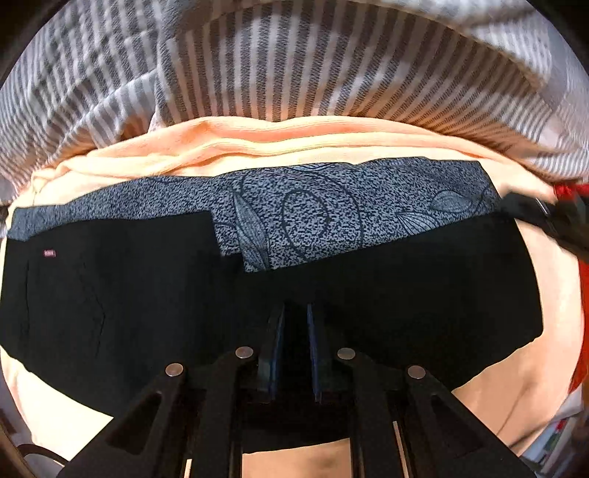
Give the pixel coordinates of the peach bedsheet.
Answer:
[523,401]

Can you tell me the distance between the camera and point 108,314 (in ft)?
0.40

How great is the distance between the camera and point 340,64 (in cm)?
12.5

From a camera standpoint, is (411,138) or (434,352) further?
(411,138)

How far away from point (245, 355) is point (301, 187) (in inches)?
4.47

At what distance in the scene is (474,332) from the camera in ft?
0.42

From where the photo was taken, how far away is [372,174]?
0.16 metres

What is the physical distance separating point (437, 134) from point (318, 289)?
0.20 metres

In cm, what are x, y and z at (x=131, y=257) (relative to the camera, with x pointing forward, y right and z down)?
(13.9, -12.3, 0.5)

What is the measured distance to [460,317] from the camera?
133mm

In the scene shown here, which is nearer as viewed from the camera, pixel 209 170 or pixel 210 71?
pixel 210 71

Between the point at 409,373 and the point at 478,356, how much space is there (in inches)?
4.55

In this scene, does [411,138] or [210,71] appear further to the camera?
[411,138]

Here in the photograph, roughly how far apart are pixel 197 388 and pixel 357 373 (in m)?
0.06

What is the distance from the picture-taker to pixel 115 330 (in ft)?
0.39

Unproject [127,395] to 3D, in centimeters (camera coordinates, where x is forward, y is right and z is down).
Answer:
(10.0, -11.7, 10.0)

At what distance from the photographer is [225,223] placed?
0.473 feet

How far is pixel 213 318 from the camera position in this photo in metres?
0.13
